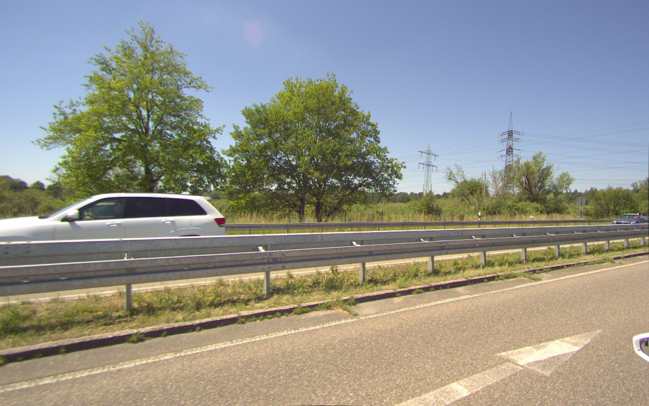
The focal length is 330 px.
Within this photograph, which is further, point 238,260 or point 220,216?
point 220,216

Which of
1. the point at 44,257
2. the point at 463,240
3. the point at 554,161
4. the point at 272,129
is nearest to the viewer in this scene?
the point at 44,257

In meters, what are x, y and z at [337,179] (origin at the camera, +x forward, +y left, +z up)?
(28.76, -0.90, 2.17)

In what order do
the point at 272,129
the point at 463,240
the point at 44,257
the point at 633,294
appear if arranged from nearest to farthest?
the point at 44,257 → the point at 633,294 → the point at 463,240 → the point at 272,129

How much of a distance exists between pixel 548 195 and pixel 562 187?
244 cm

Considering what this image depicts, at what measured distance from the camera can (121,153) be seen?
72.1 feet

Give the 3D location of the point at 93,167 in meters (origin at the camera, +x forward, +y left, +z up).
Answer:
(23.24, 16.29, 2.56)

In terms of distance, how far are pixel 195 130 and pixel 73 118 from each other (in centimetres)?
669

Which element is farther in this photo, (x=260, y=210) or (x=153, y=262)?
(x=260, y=210)

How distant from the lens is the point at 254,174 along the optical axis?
24406 millimetres

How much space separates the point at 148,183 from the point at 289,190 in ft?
36.0

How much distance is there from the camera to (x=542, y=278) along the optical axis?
7.16m

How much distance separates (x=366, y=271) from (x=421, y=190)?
31377mm

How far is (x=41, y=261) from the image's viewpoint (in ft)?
12.3

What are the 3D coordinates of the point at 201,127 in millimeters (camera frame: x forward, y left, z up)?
(20576, 7721, 4648)

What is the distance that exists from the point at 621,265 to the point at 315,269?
8.50 m

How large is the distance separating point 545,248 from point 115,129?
80.2 feet

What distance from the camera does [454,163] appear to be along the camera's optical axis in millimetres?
49206

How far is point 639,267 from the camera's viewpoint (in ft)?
28.4

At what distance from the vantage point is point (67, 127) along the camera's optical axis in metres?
19.7

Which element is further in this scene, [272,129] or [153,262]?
[272,129]

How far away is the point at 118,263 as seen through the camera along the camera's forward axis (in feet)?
13.6

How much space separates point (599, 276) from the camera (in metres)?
7.36
